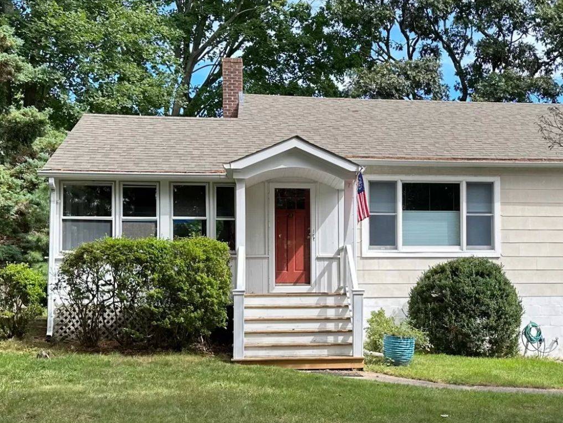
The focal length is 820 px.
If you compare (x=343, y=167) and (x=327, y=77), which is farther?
(x=327, y=77)

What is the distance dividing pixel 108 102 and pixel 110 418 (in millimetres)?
16918

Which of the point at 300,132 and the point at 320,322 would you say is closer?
the point at 320,322

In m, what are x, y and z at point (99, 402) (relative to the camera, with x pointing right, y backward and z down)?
(-1.81, -8.66, 1.91)

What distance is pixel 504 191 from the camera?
1536cm

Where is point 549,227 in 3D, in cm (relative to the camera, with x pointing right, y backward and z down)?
(514, -1536, 33)

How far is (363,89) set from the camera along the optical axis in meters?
25.9

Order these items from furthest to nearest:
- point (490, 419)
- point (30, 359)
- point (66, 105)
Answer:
point (66, 105)
point (30, 359)
point (490, 419)

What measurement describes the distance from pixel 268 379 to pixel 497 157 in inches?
277

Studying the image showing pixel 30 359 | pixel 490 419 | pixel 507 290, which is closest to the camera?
pixel 490 419

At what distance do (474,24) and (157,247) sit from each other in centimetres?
1782

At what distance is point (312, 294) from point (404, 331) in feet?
5.47

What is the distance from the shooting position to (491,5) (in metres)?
25.7

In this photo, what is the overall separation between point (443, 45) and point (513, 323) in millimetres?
16030

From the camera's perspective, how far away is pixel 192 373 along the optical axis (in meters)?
10.8

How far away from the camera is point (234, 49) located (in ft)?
101

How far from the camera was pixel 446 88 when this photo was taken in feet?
88.5

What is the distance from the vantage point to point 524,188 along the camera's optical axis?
15368 mm

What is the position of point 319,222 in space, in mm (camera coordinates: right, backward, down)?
(696, -14973, 195)

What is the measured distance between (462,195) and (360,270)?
2.42 meters

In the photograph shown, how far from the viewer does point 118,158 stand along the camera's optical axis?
15.0m

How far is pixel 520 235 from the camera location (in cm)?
1532
